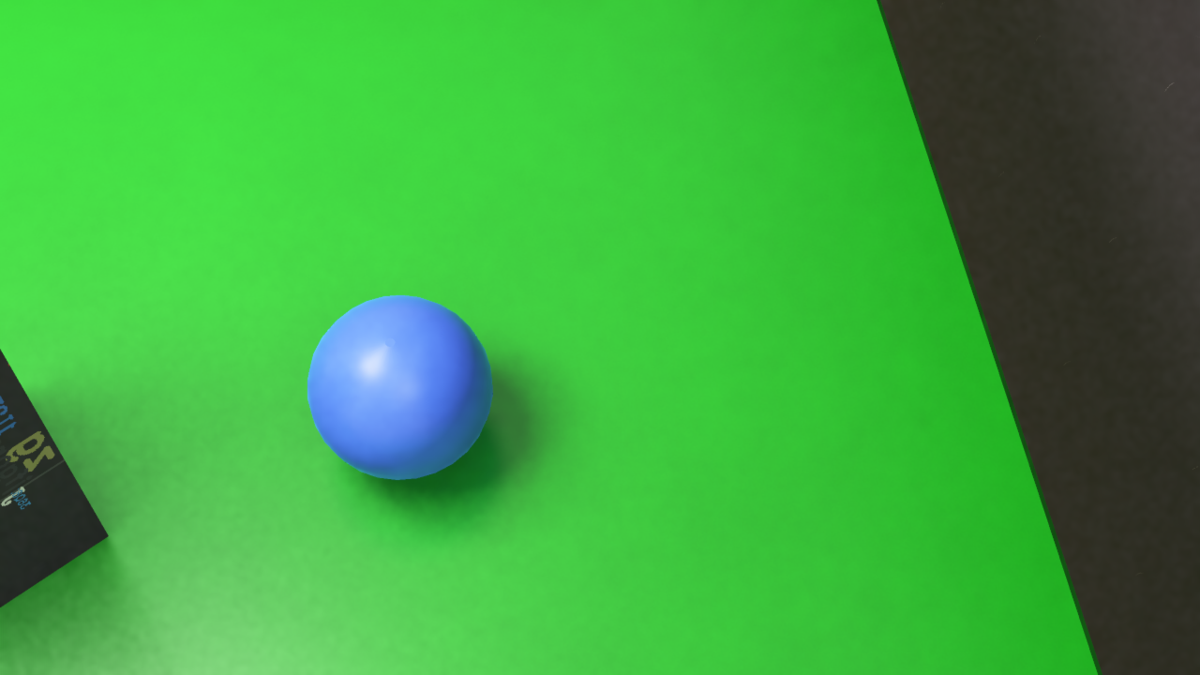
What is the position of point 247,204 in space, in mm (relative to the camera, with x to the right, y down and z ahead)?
(-121, -45, 692)

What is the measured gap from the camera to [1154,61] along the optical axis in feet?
2.531

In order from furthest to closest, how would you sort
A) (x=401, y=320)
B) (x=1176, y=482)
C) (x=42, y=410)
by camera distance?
(x=1176, y=482), (x=42, y=410), (x=401, y=320)

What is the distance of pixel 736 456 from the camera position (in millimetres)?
641

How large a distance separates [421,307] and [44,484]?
12.1 centimetres

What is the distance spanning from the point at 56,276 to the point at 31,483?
11.8 centimetres

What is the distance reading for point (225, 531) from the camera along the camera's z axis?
2.074 feet

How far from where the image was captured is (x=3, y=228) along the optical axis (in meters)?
0.689

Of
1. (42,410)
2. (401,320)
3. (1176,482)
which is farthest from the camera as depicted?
(1176,482)

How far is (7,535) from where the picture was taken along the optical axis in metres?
0.593

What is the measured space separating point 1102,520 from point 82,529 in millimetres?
505

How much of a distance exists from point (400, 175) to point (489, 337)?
72 millimetres

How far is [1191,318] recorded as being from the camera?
78.1 centimetres

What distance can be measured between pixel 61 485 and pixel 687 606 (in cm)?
19.0

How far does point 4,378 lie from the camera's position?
53.7 centimetres

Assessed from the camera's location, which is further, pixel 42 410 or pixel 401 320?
pixel 42 410

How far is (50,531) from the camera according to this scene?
60.7 cm

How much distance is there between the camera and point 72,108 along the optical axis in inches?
28.09

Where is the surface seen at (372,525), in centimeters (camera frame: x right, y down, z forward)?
(-7.1, 5.9, 63.2)

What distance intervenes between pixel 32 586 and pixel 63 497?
4.2 centimetres

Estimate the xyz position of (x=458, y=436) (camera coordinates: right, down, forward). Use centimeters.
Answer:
(-4.2, 3.0, 60.8)

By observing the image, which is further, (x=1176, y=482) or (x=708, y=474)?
(x=1176, y=482)
